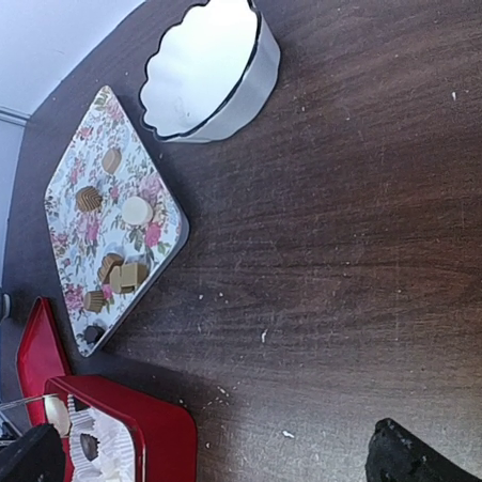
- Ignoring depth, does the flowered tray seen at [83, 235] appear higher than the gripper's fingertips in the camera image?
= yes
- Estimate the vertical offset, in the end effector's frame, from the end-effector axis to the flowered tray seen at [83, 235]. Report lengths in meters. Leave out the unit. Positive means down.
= 0.066
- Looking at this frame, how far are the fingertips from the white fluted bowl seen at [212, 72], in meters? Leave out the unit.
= 0.306
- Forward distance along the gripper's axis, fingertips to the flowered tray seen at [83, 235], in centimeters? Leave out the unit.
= 34.7
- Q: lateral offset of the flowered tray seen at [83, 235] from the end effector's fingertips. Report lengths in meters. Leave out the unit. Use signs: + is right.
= -0.160
